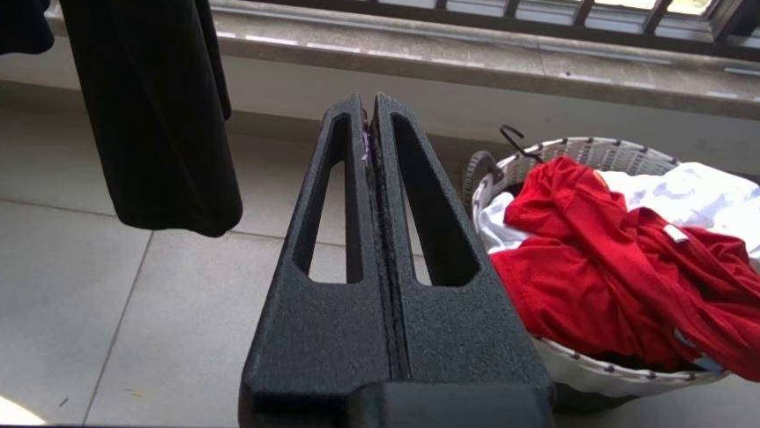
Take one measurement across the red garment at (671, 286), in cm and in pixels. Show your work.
True size ≈ 17.4 cm
Endpoints: (638, 357), (699, 228)
Apparent size = √((699 - 638)² + (357 - 228)²) = 143 px
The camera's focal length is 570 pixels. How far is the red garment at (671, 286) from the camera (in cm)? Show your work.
Distance = focal length · true size / apparent size = 570 · 17.4 / 143 = 69.4 cm
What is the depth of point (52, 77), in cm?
124.0
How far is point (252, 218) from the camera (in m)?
1.156
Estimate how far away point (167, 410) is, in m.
0.916
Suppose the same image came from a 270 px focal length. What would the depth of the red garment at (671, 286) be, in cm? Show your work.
Distance = focal length · true size / apparent size = 270 · 17.4 / 143 = 32.9 cm
